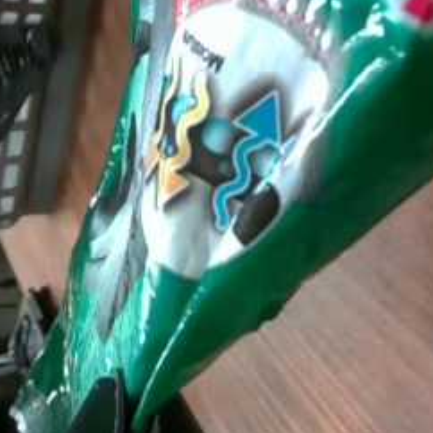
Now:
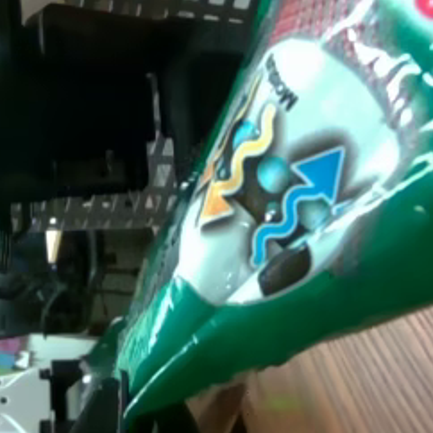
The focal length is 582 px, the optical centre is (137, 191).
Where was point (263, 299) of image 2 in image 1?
moved
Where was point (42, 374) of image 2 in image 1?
out of view
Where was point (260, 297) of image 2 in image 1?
moved
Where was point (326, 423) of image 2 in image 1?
hidden
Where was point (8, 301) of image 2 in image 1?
out of view
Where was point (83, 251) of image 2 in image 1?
out of view
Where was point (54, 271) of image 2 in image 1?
out of view
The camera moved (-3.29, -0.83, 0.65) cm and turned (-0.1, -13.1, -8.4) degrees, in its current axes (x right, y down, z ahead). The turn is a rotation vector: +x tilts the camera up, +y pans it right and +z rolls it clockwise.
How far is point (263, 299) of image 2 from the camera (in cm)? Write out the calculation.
In image 1: it moved, so can't triangulate
Estimated depth ~ 7.1 cm
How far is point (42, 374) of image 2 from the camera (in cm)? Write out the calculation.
In image 1: out of view, so can't triangulate
Estimated depth ~ 48.5 cm
